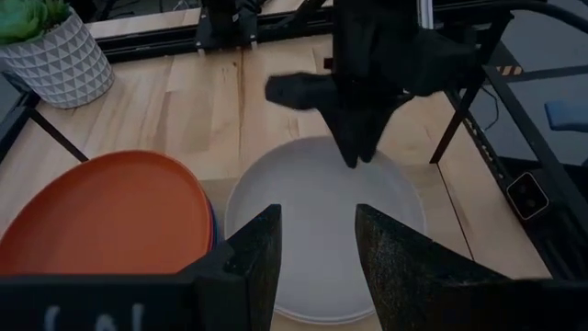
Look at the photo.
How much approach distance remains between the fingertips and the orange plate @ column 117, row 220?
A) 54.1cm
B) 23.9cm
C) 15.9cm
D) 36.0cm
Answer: C
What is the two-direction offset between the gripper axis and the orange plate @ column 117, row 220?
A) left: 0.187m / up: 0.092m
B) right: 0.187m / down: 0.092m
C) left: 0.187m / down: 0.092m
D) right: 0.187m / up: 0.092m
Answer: C
